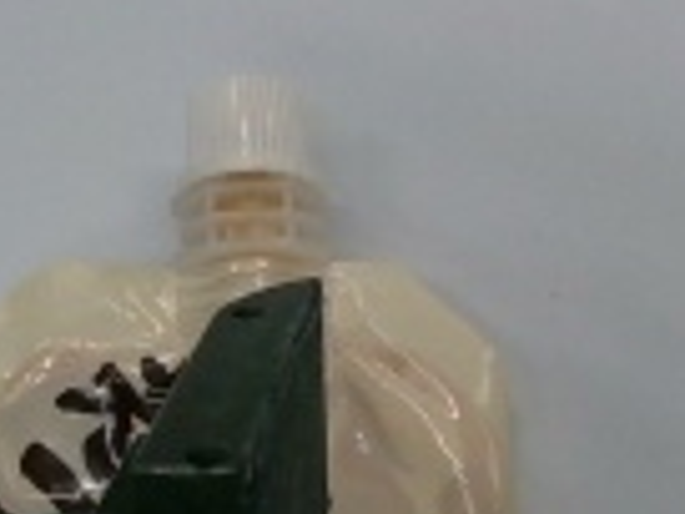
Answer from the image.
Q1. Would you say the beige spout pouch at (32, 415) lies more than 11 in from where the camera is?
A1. nope

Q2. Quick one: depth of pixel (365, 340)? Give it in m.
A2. 0.162 m

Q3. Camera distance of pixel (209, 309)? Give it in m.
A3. 0.165 m

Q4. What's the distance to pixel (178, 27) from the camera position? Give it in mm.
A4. 201 mm

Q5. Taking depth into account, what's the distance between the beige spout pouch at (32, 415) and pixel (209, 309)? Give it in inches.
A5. 1.1 in

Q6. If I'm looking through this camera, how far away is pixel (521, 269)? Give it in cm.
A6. 17.0 cm

